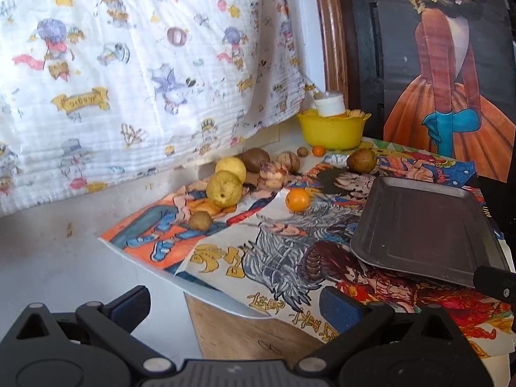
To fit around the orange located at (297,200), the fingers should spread 3.6cm.
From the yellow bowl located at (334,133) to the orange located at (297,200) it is 36.7cm.
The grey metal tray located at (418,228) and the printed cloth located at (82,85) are 46.5cm apart.
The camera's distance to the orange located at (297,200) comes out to 36.2cm.
